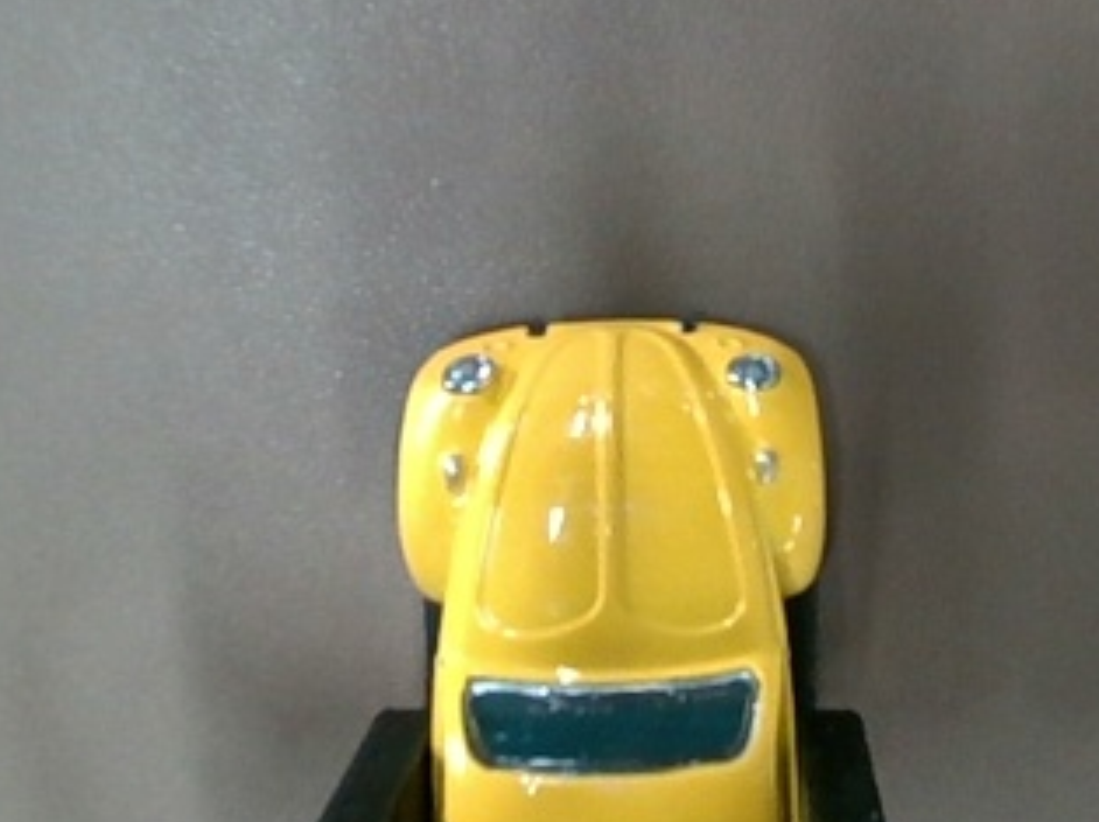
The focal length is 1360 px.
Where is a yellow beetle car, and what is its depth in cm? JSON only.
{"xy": [607, 473], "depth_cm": 14.0}
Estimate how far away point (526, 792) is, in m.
0.131
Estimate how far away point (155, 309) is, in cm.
16.1
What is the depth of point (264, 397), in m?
0.162
